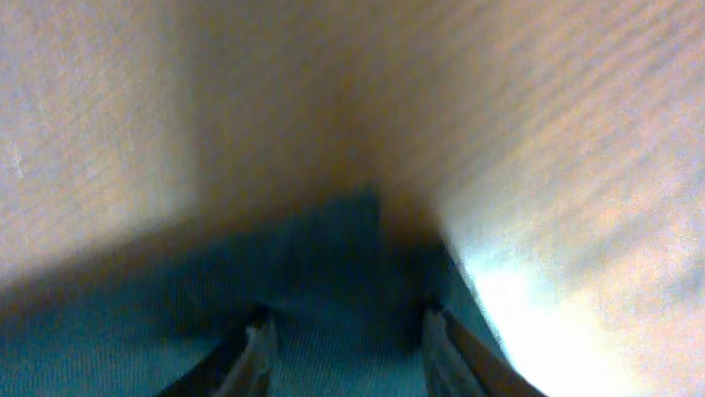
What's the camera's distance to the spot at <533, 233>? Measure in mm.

About 96 mm

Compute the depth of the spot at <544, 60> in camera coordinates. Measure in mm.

About 85 mm

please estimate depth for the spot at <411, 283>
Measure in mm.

About 99 mm

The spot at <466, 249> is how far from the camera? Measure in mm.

About 97 mm

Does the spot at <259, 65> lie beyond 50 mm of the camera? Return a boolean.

True

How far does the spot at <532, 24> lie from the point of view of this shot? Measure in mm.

About 83 mm

